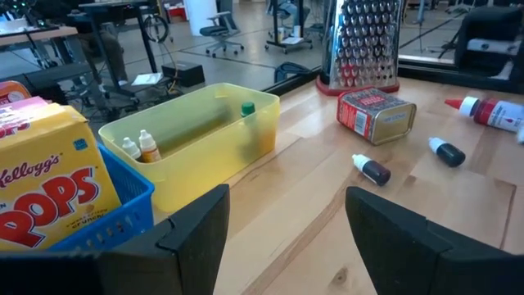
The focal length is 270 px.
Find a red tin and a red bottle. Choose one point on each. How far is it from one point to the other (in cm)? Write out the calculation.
Red tin: pixel (376, 115), depth ≈ 32.3 cm
Red bottle: pixel (491, 111), depth ≈ 34.8 cm
Offset in the image plane ≈ 16.5 cm
Depth offset = 34.8 - 32.3 = 2.5 cm
Straight-line distance = sqrt(offset in the image plane^2 + depth offset^2) = sqrt(16.5^2 + 2.5^2) = 16.7 cm
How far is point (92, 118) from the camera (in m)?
2.56
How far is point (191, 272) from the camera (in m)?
0.07
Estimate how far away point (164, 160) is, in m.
0.23
